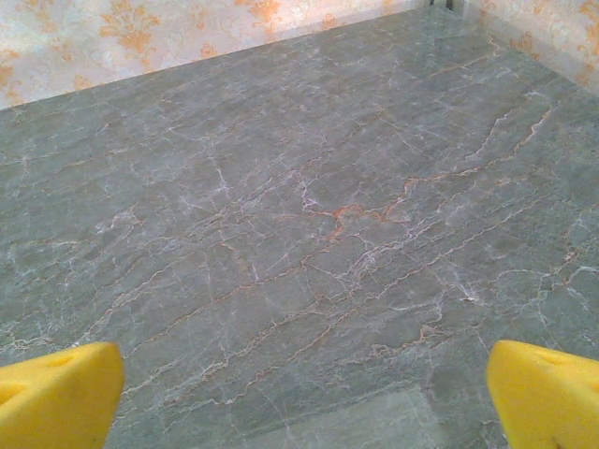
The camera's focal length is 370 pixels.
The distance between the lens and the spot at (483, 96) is 0.274 m.
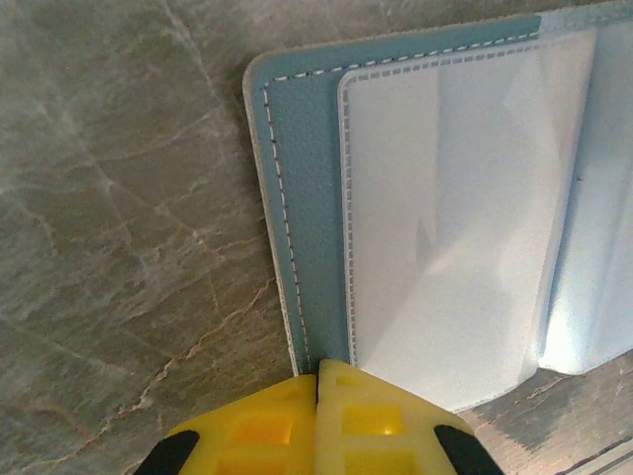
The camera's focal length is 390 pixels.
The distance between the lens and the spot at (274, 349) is 0.089 m.
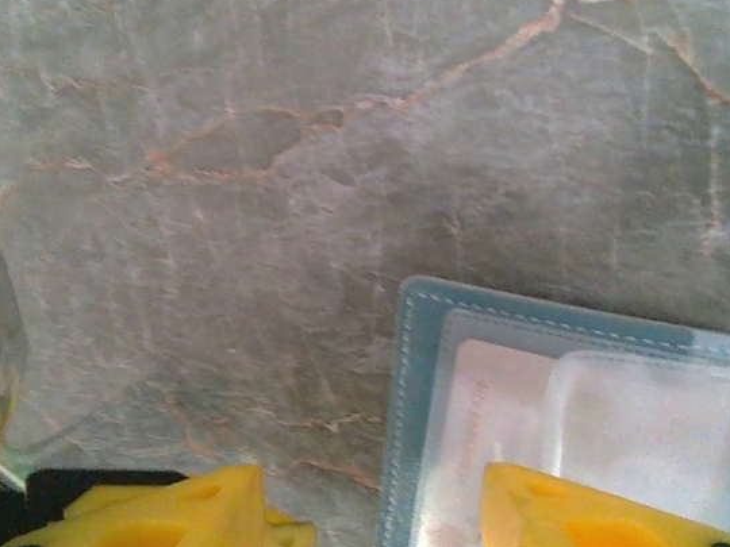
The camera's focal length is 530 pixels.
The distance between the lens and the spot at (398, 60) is 0.120 m.
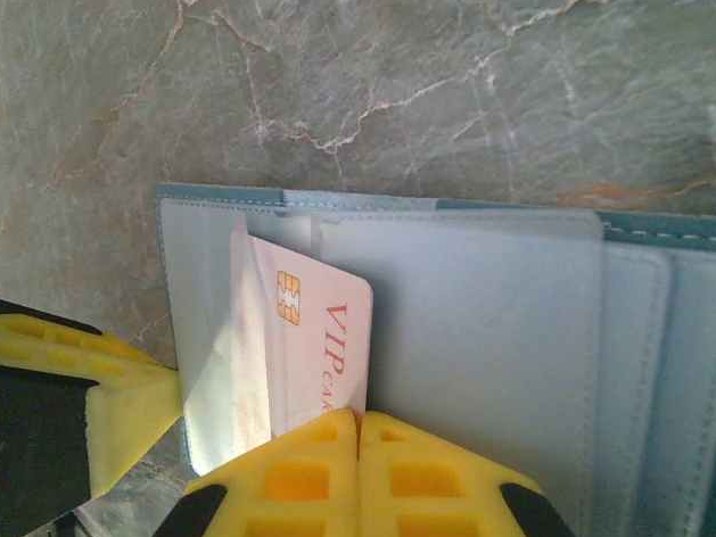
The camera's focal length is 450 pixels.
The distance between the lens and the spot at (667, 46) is 0.063 m.
